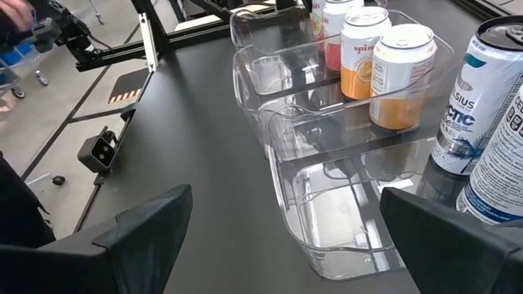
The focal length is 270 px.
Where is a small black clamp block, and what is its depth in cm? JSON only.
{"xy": [96, 153], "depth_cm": 42.9}
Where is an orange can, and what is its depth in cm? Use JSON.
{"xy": [368, 21], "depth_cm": 34.0}
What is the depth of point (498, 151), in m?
0.199
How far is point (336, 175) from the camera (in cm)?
34.1
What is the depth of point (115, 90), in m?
2.534
